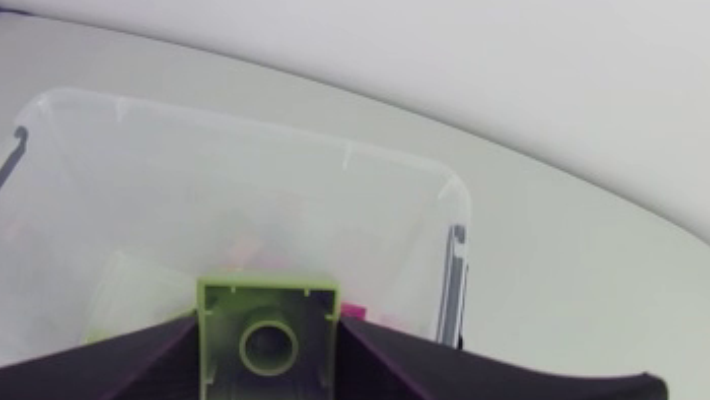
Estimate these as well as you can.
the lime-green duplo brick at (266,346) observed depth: 10.0 centimeters
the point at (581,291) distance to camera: 42.3 centimeters
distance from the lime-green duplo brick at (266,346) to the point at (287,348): 0.5 centimeters
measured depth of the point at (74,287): 32.5 centimeters
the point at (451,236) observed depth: 23.7 centimeters
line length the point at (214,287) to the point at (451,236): 16.3 centimeters
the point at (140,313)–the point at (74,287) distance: 6.2 centimeters
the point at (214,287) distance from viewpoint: 9.6 centimeters
